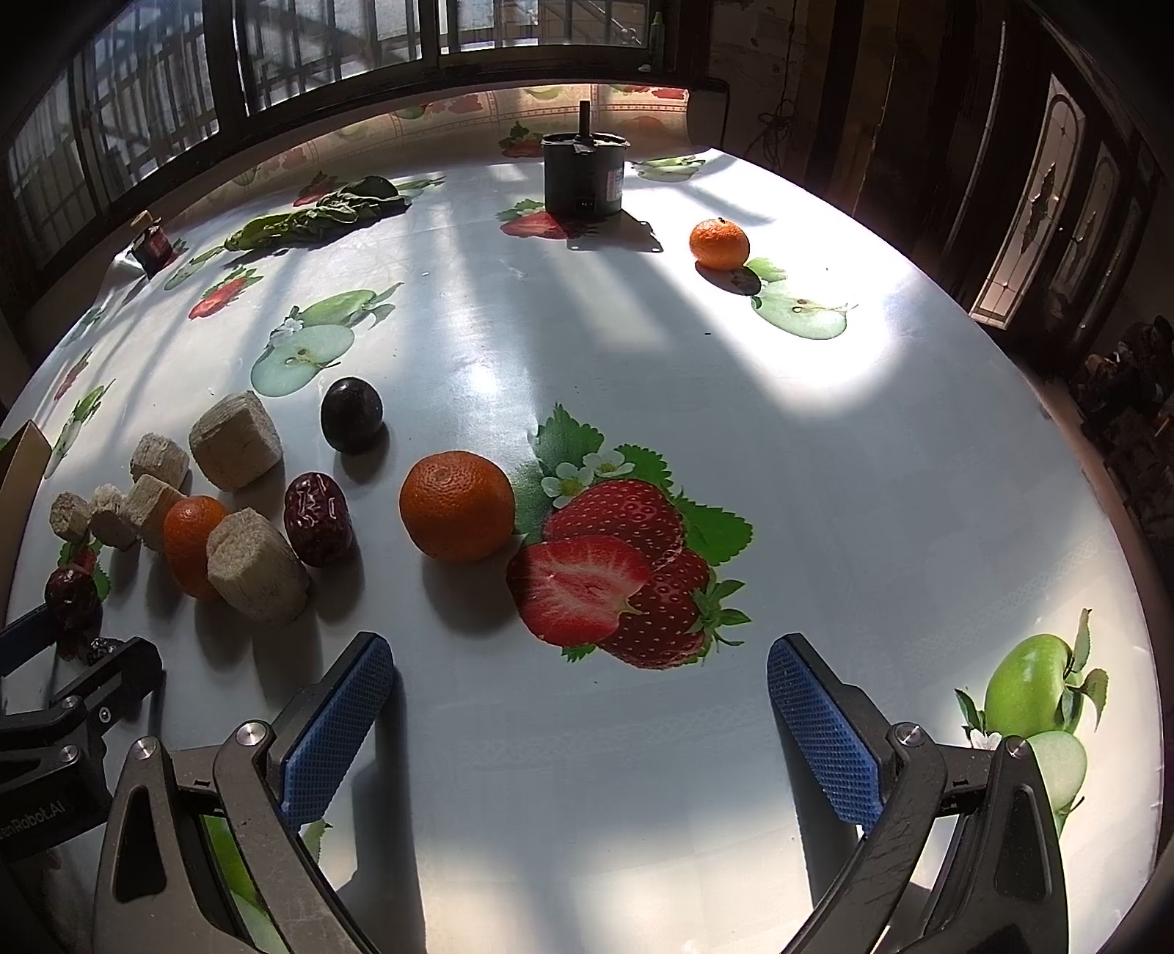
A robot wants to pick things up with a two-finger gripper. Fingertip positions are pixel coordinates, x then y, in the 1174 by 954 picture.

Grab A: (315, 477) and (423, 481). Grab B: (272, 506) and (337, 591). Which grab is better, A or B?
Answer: B

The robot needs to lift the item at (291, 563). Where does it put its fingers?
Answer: [[258, 665], [330, 459]]

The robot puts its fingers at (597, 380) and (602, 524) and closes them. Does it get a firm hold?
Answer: No

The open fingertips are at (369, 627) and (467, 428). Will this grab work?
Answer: Yes

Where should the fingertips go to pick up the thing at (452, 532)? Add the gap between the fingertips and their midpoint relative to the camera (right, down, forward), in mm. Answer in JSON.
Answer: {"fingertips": [[396, 525], [539, 524]], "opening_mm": 43, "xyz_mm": [-33, 5, 126]}

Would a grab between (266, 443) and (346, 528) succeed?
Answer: No

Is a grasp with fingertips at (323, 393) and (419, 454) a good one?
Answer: Yes

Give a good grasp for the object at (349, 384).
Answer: [[302, 459], [410, 396]]

